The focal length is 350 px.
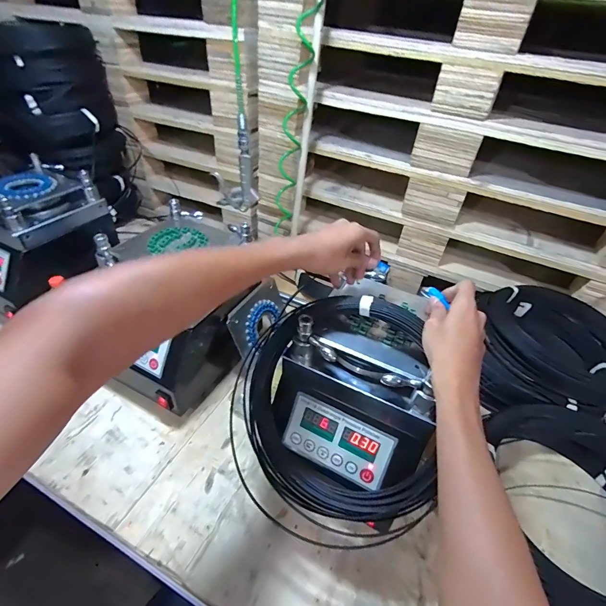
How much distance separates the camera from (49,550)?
120.5cm

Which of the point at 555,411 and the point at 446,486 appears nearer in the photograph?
the point at 446,486

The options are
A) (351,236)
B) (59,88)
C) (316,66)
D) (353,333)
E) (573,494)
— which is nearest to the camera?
(351,236)

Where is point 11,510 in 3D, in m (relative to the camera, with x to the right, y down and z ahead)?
(-1.000, 0.710, 1.212)

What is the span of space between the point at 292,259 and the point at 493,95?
65.3 centimetres

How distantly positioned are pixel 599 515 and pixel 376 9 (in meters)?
1.528

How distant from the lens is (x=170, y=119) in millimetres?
1206

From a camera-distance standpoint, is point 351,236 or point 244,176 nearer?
point 351,236

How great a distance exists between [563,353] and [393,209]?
1.725 feet

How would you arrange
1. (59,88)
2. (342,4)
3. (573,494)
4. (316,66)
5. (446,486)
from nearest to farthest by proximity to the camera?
(446,486), (573,494), (316,66), (59,88), (342,4)

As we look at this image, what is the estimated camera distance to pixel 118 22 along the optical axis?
1140 mm

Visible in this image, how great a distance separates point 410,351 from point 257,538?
36.8cm

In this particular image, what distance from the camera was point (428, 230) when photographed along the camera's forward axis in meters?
0.944

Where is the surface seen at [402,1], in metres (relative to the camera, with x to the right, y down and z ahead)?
(0.339, -1.032, 1.210)

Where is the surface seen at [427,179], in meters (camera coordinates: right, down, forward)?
(0.311, -0.309, 0.887)

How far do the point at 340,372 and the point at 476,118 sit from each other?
0.667 m

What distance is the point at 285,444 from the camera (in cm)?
53.4

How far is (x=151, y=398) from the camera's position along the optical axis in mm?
706

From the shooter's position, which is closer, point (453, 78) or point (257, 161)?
point (453, 78)

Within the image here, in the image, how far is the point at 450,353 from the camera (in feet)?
1.266

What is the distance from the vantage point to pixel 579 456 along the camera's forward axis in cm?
62.9

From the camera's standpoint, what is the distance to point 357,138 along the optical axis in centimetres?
107.0

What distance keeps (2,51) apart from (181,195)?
571mm
